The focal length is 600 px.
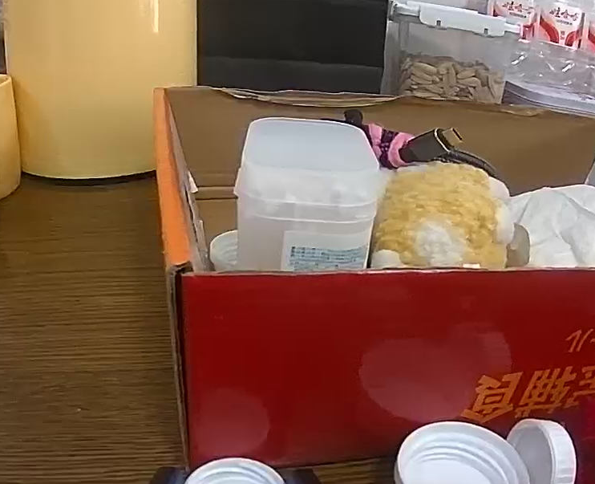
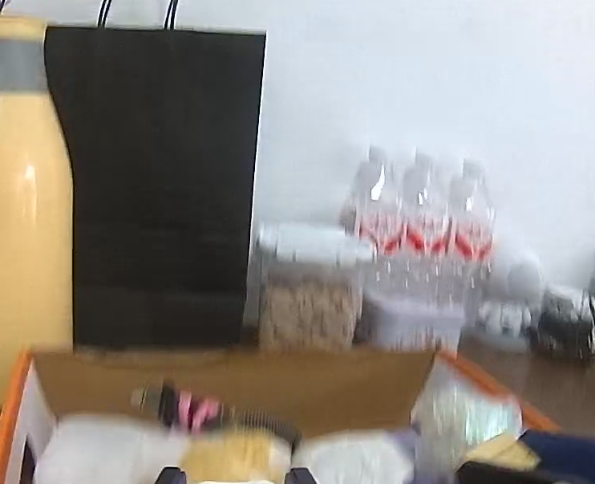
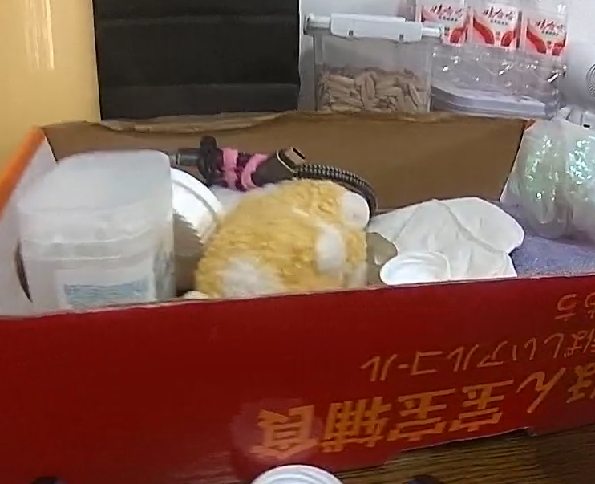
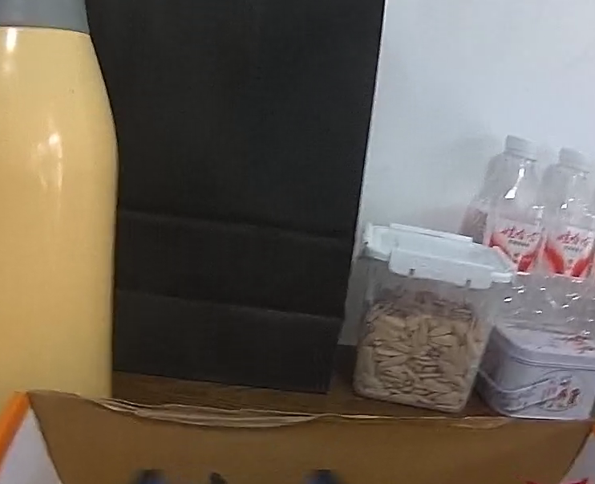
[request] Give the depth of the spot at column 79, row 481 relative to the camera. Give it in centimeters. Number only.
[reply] 28
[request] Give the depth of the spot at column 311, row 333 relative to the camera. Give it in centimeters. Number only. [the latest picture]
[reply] 46
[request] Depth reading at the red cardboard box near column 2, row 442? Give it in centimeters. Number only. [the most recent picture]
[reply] 22
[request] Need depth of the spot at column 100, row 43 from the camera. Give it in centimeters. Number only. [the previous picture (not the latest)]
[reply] 49
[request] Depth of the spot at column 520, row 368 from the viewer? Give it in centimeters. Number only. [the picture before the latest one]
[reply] 18
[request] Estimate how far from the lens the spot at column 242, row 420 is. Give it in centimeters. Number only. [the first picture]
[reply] 16
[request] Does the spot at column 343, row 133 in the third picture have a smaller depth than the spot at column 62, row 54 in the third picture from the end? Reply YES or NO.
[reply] YES
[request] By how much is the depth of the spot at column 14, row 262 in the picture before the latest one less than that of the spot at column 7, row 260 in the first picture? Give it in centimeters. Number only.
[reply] 8
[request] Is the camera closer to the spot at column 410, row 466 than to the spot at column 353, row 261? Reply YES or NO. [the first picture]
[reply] YES
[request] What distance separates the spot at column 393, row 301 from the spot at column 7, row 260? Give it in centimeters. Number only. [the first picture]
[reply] 22
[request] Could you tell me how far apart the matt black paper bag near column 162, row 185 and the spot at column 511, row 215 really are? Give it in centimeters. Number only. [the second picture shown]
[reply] 47
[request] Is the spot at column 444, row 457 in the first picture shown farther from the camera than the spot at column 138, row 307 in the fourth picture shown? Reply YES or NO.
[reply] NO
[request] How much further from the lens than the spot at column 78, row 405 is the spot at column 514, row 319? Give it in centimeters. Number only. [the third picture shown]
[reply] 2
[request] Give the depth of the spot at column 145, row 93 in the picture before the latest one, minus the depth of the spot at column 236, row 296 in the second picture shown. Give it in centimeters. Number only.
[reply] -9
